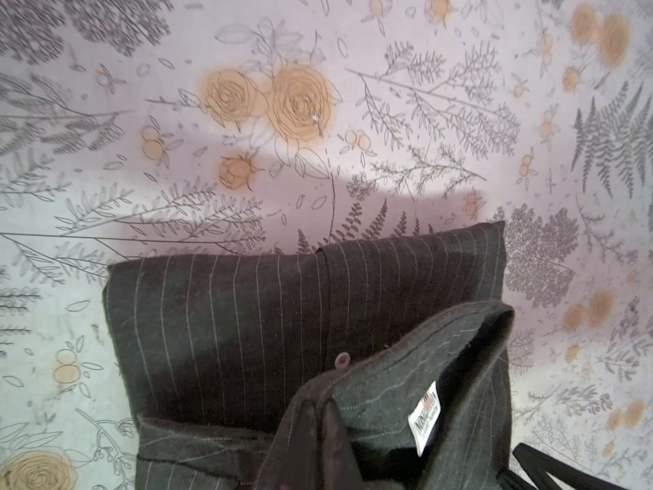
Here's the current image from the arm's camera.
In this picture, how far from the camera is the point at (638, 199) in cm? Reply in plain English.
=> Its depth is about 29.0 cm.
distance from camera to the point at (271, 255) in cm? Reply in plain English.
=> Maybe 16.7 cm.
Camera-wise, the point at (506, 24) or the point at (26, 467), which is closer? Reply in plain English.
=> That's the point at (26, 467).
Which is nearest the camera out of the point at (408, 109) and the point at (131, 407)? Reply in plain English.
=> Looks like the point at (131, 407).
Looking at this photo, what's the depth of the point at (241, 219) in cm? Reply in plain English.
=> About 17.1 cm.
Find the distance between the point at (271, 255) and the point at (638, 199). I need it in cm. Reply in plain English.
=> Around 37.9 cm.
